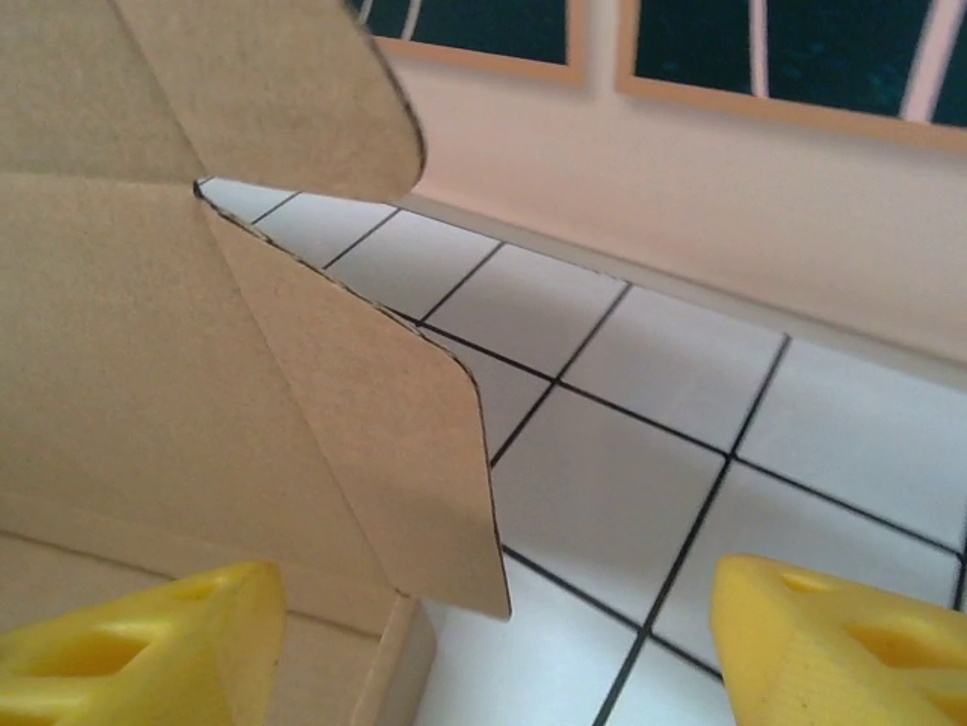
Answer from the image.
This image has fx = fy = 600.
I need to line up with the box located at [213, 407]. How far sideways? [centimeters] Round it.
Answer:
Taken left-right from the claw, the box located at [213, 407] is located 7 centimeters left.
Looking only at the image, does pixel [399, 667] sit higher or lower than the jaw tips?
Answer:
Pixel [399, 667] is lower in the image.
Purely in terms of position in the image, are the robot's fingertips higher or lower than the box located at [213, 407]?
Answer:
In the image, the robot's fingertips appear lower than the box located at [213, 407].
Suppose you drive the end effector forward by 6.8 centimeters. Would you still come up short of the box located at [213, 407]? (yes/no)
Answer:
no
